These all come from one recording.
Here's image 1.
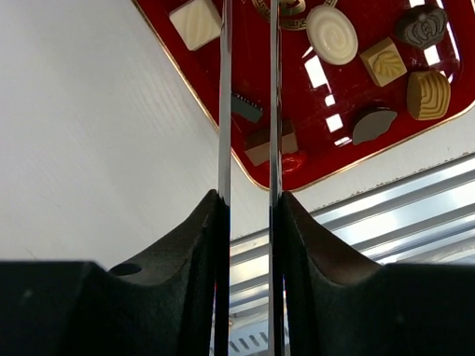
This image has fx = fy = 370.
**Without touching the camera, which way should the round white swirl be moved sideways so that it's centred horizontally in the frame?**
left

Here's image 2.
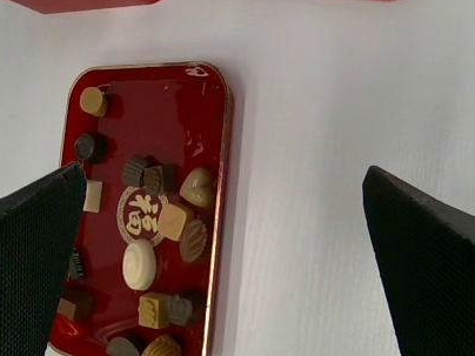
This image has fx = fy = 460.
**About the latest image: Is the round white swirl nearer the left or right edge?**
left

